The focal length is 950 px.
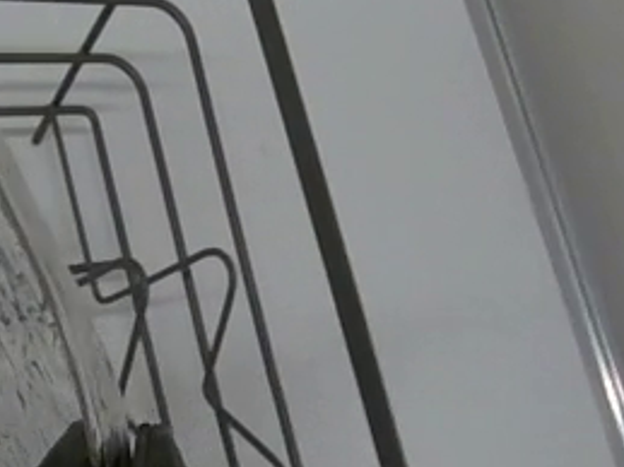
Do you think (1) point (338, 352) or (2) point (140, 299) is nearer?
(2) point (140, 299)

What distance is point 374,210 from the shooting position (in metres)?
0.441

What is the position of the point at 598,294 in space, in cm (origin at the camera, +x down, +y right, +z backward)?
(3.5, 15.2, -54.0)

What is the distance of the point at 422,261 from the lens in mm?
447

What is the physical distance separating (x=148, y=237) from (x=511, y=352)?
0.190m

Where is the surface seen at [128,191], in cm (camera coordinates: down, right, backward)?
(-1.6, -7.2, -36.6)

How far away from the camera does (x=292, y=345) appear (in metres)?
0.390

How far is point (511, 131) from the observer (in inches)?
21.23

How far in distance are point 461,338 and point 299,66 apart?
0.144 meters

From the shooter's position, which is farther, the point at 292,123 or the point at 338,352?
the point at 338,352

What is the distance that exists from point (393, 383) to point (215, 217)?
10.6cm

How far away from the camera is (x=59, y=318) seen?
6.51 inches

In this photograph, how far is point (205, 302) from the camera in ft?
1.224

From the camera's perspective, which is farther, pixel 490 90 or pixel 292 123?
pixel 490 90

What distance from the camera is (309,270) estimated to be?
1.338 feet

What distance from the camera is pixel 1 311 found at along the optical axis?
170 millimetres

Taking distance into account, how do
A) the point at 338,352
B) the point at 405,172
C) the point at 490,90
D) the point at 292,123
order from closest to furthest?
the point at 292,123
the point at 338,352
the point at 405,172
the point at 490,90

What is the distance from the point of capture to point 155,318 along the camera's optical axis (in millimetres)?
354

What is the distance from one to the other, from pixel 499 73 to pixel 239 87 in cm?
18.7

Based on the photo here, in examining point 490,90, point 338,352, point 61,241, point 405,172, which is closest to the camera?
point 61,241

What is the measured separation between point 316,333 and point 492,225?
0.126 m

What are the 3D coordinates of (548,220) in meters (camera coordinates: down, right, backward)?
(-0.006, 0.123, -0.534)

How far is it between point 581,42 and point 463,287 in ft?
0.626
